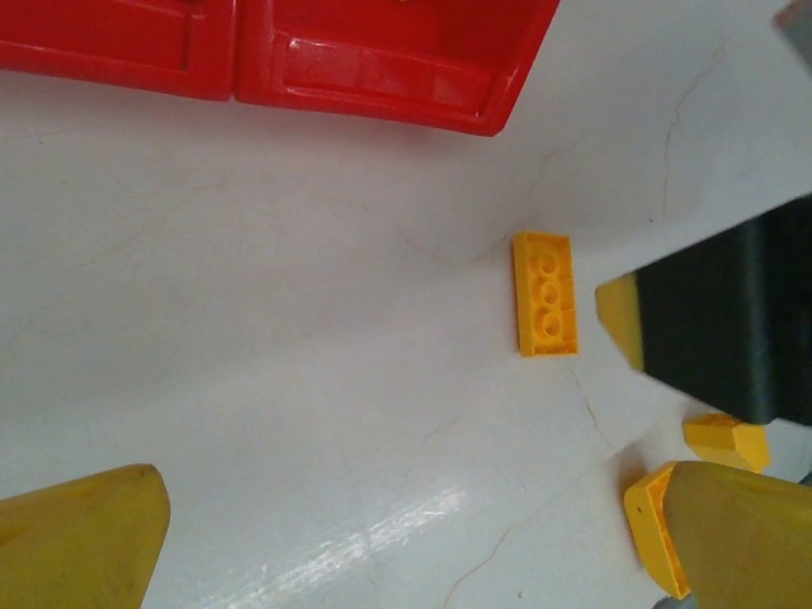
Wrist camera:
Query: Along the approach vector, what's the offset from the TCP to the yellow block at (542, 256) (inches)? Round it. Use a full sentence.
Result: In the gripper's forward direction, the gap from the tips to the yellow block at (542, 256) measures 7 in.
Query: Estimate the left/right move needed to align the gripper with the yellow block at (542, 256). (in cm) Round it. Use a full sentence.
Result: The lateral offset of the yellow block at (542, 256) from the gripper fingertips is 7 cm to the right.
